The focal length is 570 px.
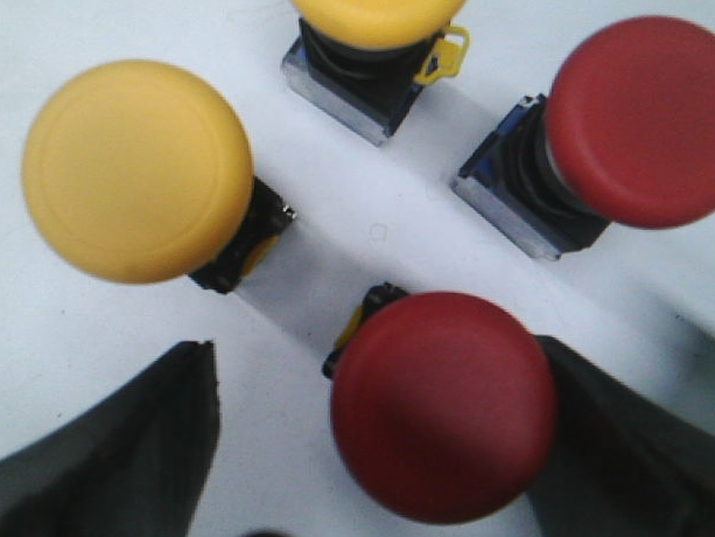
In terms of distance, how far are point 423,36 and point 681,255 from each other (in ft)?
0.40

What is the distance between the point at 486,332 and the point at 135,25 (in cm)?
14.4

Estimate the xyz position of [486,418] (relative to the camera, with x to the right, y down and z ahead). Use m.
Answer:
(0.021, 0.025, 0.095)

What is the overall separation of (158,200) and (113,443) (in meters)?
0.04

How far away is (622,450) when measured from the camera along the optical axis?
0.08 meters

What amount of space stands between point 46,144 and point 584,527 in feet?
0.35

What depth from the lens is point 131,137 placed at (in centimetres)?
9.4

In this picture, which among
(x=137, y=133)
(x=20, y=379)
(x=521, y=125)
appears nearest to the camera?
(x=137, y=133)

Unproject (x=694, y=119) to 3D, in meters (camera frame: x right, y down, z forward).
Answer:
(0.059, -0.026, 0.100)

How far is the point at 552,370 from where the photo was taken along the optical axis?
106 mm

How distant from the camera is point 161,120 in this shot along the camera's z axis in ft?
0.31

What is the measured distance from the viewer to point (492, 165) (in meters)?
0.15

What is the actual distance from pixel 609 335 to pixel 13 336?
17.5 centimetres

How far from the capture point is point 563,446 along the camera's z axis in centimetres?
10.1

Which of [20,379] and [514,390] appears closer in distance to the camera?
[514,390]

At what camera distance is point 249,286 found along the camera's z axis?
170 millimetres

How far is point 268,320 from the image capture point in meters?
0.17

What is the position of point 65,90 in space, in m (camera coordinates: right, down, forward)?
(-0.049, -0.030, 0.095)

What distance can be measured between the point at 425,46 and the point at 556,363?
7.8 cm

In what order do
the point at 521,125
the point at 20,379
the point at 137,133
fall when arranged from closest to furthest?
the point at 137,133
the point at 521,125
the point at 20,379

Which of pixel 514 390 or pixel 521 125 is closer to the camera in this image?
pixel 514 390

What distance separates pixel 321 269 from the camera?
17.1cm

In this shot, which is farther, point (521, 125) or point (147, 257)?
point (521, 125)
